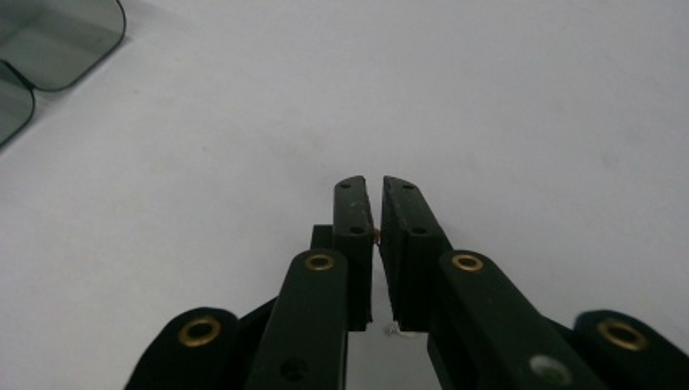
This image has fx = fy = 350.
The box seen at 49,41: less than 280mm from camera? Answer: yep
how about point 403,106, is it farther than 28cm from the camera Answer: nope
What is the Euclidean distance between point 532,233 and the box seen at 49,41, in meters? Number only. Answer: 0.251
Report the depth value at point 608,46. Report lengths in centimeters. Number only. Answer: 17.9
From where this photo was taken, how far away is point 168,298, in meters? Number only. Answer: 0.124
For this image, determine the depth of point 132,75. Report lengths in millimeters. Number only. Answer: 177
